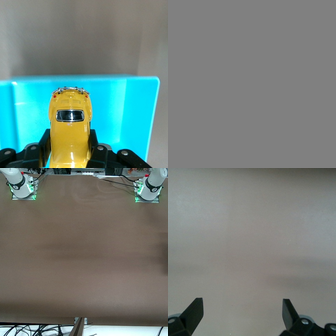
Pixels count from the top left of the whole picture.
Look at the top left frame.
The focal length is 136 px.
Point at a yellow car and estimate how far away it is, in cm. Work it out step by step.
Position in the image: (70, 120)
Endpoints: (50, 127), (89, 127)
Apparent size = 89 - 50 = 39 px
Real size: about 3.9 cm
Distance = focal length * real size / apparent size = 136 * 3.9 / 39 = 13.6 cm
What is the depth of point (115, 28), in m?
0.342
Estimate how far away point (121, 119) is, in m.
0.410
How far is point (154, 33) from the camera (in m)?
0.383
